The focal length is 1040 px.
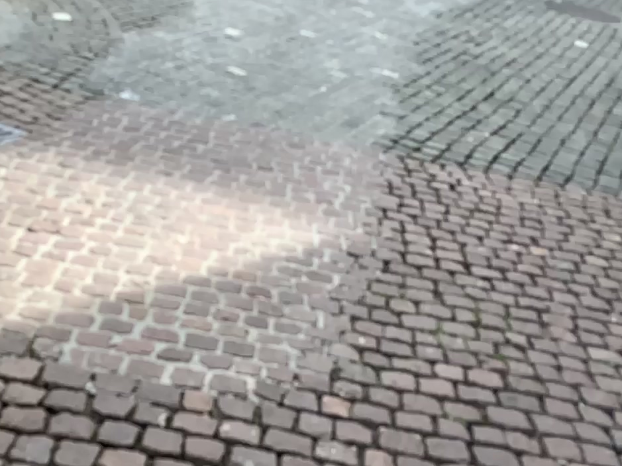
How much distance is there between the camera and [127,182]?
409 cm

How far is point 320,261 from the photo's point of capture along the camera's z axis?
370 centimetres

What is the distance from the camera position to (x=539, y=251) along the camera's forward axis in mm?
4183

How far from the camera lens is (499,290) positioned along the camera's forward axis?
3.73 m

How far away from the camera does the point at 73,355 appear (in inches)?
108

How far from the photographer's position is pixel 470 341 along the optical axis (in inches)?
130

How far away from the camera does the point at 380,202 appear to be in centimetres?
443

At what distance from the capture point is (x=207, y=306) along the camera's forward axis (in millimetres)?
3191

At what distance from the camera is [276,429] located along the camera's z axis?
8.54 ft

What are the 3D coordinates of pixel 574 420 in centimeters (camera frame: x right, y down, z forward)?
(71, 51, 293)
